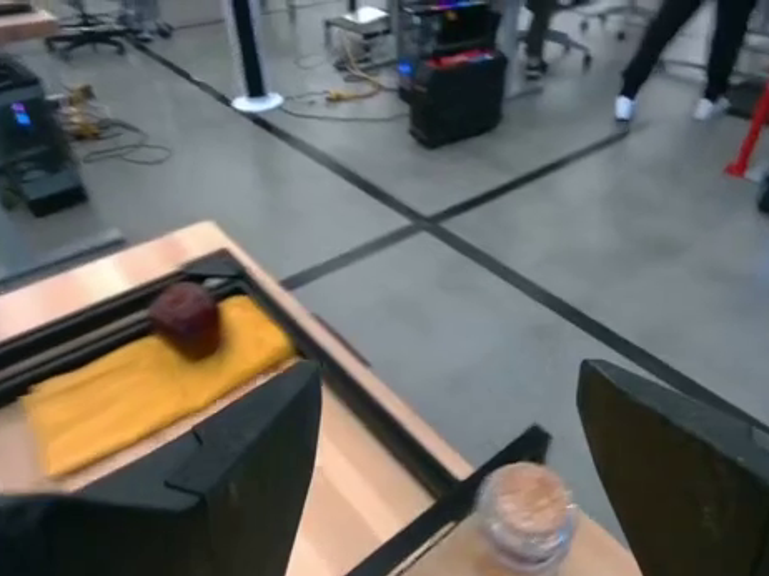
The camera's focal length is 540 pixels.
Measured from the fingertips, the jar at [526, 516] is 12.8 cm away.
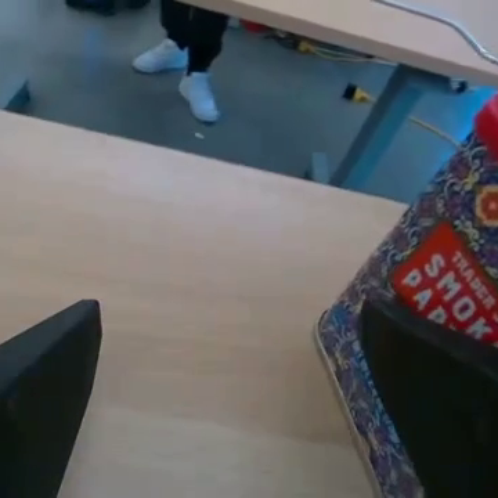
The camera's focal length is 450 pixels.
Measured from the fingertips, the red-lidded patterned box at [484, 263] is 5.3 cm away.
